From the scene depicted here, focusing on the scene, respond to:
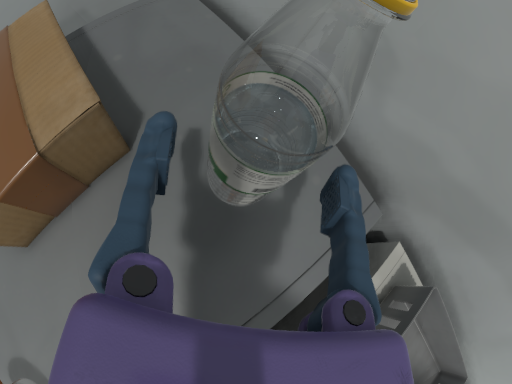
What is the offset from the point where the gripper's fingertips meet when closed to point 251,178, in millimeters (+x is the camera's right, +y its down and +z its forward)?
(-2, 13, -9)

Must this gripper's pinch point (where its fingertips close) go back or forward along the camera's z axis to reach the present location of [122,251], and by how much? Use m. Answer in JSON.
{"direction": "back", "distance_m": 0.076}

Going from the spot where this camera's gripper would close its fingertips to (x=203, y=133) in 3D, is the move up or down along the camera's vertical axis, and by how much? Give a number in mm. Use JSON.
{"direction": "up", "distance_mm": 39}

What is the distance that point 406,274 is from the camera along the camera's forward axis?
0.25 metres

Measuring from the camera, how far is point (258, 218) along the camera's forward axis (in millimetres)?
223

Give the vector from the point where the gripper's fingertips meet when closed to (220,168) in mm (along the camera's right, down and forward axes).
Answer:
(-21, 6, 6)

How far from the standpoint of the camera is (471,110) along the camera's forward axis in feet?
0.41

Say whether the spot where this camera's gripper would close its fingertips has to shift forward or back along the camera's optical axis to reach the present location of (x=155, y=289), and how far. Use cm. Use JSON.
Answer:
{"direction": "back", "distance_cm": 8.2}

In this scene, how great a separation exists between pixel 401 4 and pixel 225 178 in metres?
0.13

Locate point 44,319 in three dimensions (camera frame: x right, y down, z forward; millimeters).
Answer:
(-217, 131, 145)

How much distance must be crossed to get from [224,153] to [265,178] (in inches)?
0.97

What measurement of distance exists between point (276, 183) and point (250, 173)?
0.02 metres

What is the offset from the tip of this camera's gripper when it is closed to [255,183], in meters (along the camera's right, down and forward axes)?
(0.000, 0.015, -0.002)

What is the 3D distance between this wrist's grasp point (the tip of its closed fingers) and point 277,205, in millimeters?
104

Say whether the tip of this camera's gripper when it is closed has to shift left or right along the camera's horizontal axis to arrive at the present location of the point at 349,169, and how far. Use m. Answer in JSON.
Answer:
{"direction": "right", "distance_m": 0.054}

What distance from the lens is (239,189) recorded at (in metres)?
0.15

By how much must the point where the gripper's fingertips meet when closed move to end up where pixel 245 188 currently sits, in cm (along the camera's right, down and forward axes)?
(-0.6, 1.8, 1.2)

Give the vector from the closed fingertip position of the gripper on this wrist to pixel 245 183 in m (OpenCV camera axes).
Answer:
(-0.006, 0.015, 0.002)

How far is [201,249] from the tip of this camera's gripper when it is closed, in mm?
112

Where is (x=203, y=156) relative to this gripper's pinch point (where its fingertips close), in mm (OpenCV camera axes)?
(-51, -14, 89)
